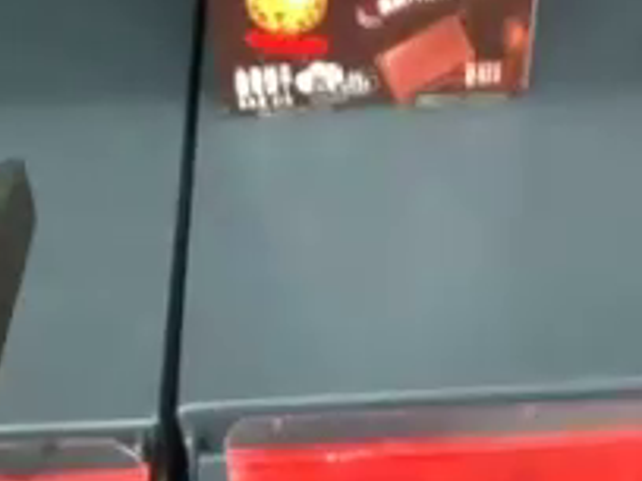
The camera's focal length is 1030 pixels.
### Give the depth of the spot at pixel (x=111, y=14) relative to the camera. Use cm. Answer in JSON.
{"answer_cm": 35}

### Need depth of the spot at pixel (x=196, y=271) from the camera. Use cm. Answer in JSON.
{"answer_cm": 26}

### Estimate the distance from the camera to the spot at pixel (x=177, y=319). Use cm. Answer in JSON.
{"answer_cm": 25}

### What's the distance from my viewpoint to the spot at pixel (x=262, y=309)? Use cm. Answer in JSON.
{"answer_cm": 25}

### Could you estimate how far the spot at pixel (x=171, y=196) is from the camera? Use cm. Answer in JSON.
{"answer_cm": 28}

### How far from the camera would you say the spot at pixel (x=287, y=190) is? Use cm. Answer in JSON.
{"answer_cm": 28}

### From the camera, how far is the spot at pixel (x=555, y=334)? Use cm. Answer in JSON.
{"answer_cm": 24}

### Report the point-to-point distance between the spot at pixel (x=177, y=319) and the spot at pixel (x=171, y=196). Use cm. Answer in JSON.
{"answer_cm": 4}

